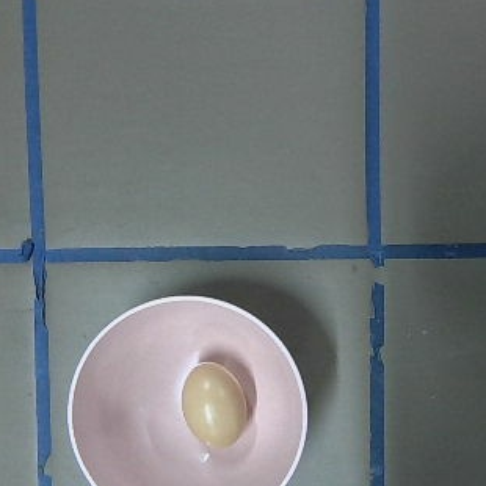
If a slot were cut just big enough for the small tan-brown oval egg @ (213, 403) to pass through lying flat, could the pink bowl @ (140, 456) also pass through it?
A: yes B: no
B
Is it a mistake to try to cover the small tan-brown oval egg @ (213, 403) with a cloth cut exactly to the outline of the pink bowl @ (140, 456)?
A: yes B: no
B
